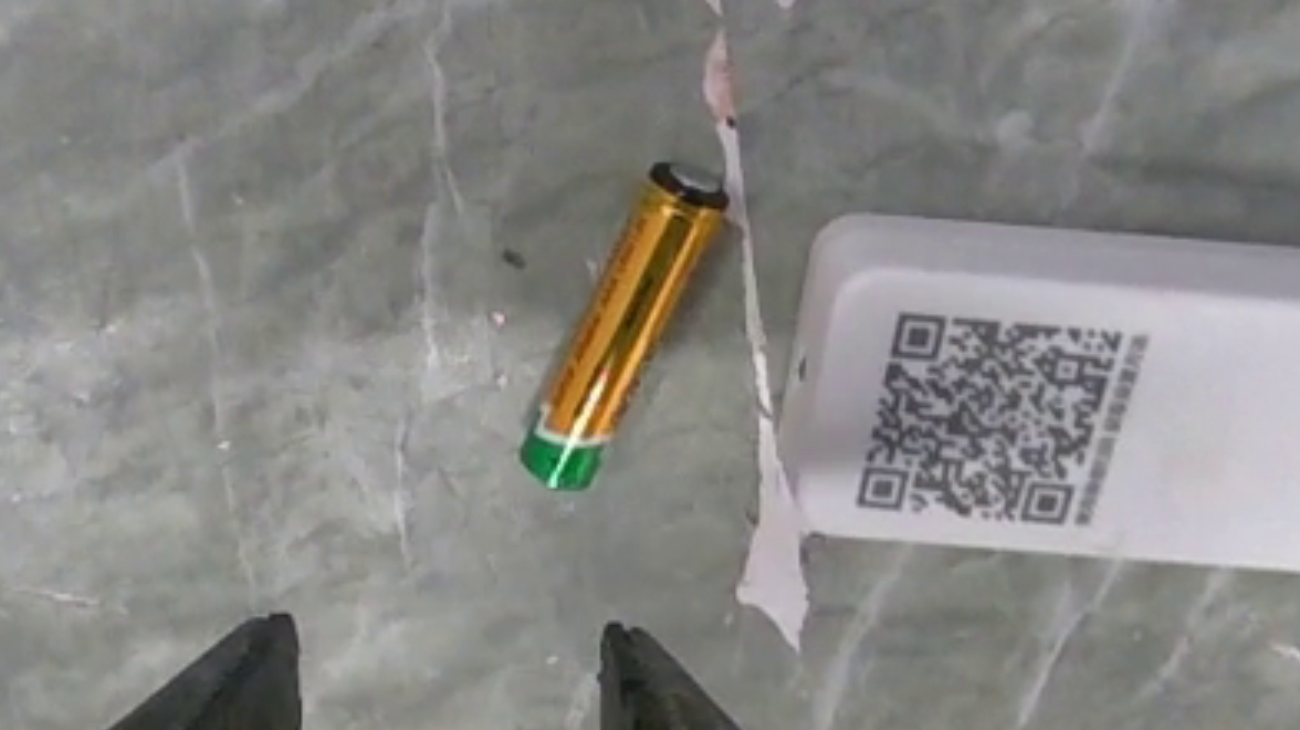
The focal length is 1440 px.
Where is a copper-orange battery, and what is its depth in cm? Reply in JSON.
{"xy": [631, 326], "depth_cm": 17.3}
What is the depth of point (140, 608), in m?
0.209
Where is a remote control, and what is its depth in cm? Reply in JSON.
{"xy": [1291, 436], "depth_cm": 16.3}
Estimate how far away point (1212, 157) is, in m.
0.169
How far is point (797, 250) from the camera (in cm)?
17.8
